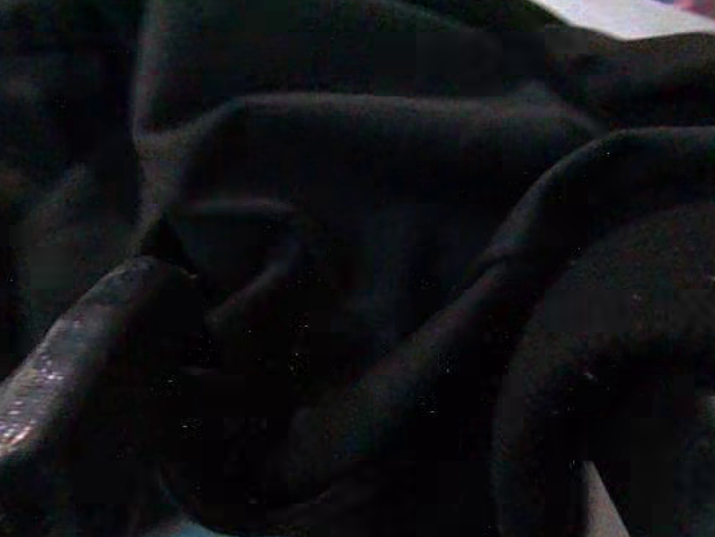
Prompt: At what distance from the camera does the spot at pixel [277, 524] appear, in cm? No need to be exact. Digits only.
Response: 8

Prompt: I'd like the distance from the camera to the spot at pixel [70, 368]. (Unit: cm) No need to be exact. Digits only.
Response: 6

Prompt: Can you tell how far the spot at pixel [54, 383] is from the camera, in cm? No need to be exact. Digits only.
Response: 6

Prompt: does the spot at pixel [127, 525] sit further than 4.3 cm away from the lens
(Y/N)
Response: Y

